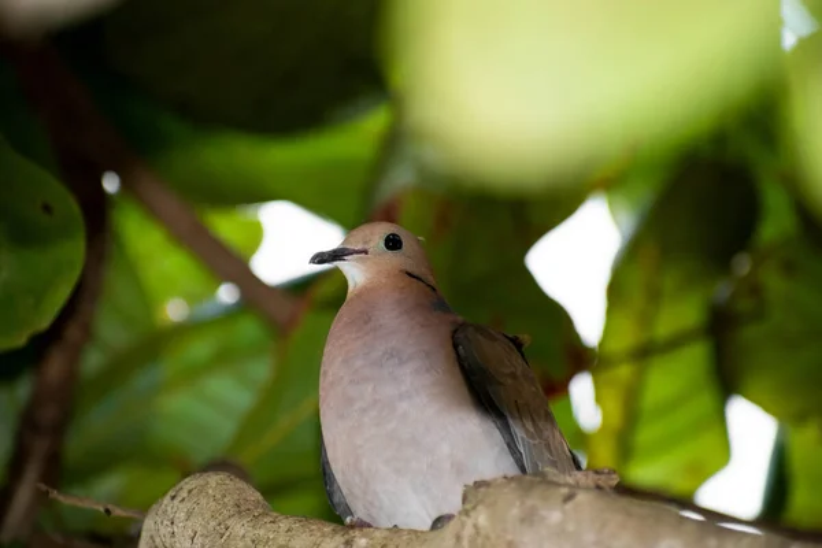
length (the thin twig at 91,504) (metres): 0.049
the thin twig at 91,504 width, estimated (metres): 0.004
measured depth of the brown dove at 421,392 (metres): 0.693
